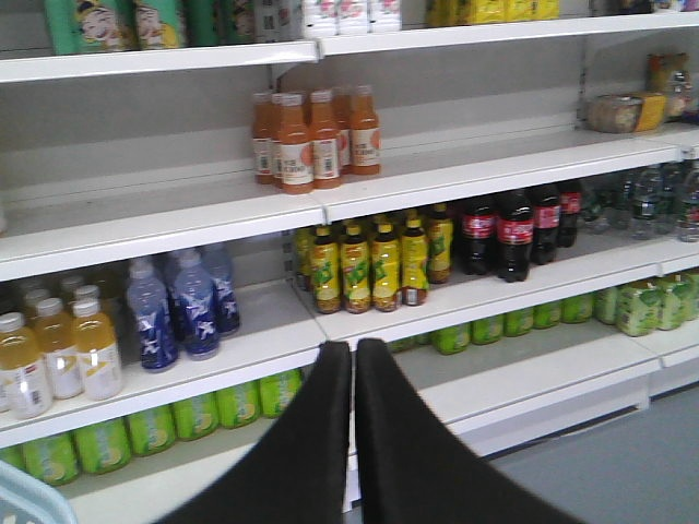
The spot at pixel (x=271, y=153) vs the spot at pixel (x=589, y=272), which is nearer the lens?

The spot at pixel (x=271, y=153)

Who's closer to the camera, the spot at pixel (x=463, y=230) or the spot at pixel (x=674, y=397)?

The spot at pixel (x=463, y=230)

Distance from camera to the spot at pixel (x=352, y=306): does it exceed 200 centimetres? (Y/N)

N

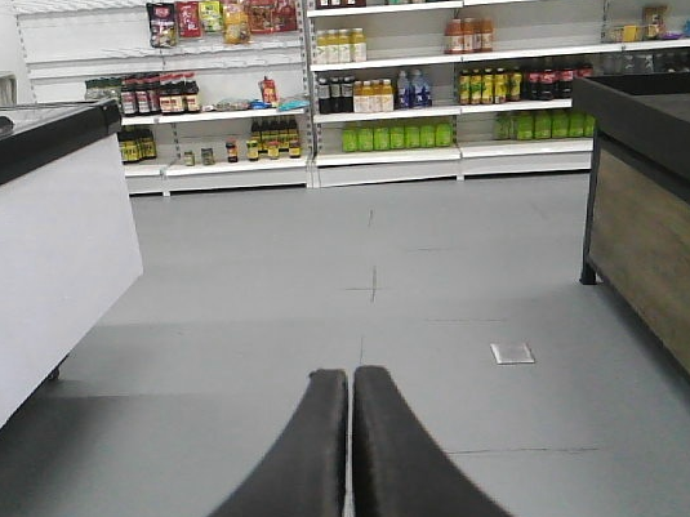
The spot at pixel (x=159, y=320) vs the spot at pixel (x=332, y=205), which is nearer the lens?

The spot at pixel (x=159, y=320)

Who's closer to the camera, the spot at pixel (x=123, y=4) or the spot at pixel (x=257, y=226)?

The spot at pixel (x=257, y=226)

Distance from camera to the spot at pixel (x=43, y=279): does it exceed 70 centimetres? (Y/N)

Y

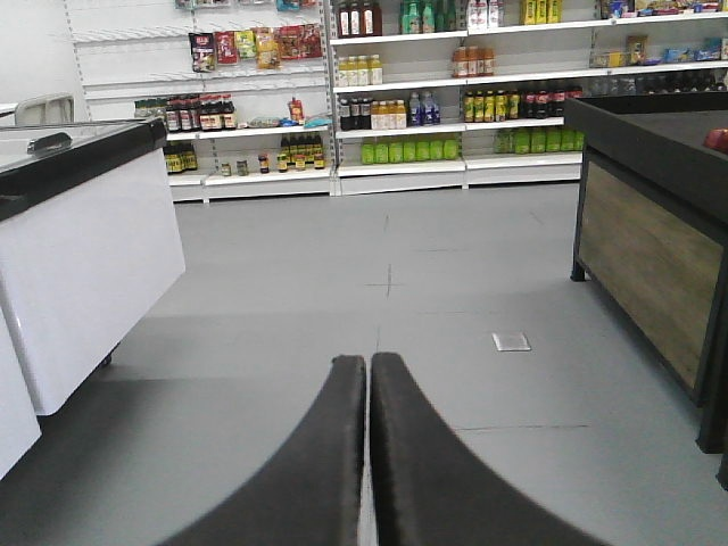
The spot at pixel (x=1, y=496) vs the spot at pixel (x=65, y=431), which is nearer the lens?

The spot at pixel (x=1, y=496)

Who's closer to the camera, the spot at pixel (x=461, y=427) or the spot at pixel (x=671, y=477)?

The spot at pixel (x=671, y=477)

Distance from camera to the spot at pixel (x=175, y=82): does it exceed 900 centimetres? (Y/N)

N

